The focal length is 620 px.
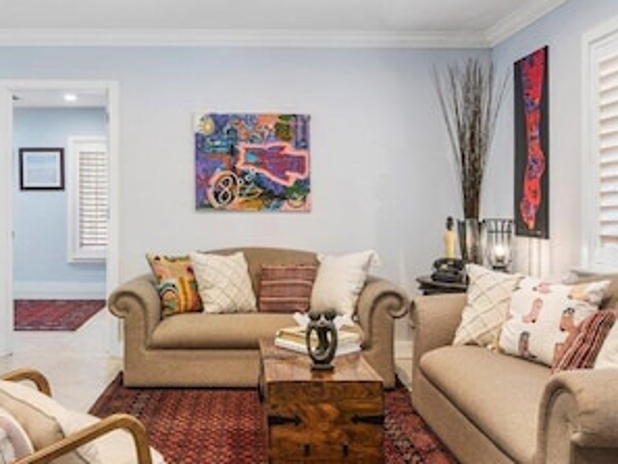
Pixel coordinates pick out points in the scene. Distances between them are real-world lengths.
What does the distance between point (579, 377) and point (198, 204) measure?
353 cm

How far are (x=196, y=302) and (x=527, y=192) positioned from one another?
2361 mm

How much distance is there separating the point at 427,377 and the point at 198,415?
4.25ft

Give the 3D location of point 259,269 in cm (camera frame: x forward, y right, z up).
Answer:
(455, -36, -28)

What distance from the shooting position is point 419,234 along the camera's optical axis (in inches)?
192

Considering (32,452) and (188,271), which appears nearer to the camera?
(32,452)

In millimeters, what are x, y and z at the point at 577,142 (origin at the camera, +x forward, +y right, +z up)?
(3552, 1560, 517)

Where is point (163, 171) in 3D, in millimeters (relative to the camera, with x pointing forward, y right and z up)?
(4865, -1122, 466)

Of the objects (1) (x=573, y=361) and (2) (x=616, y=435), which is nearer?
(2) (x=616, y=435)

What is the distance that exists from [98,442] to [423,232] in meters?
3.38

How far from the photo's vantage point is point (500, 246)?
3960mm

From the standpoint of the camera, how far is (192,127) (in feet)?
15.9

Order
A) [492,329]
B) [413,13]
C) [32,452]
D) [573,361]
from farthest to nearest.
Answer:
[413,13]
[492,329]
[573,361]
[32,452]

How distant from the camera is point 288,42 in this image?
4808 millimetres

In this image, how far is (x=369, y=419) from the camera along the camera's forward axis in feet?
8.12

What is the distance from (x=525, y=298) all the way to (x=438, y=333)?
54cm

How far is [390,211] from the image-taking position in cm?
487

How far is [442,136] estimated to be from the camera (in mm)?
4859

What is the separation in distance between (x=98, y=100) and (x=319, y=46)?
371cm

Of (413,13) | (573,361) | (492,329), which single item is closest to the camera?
(573,361)

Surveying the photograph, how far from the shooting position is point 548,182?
3859 millimetres

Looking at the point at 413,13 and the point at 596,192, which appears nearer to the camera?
the point at 596,192

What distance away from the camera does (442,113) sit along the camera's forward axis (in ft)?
15.9
